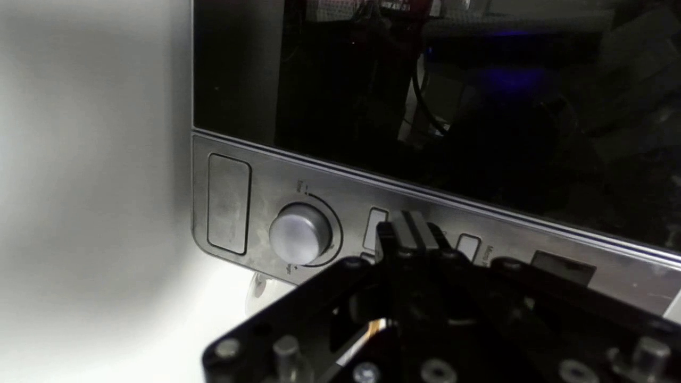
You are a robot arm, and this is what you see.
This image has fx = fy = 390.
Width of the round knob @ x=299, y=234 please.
Approx. 3.4 cm.
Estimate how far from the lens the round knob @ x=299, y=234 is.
Approx. 20.3 cm.
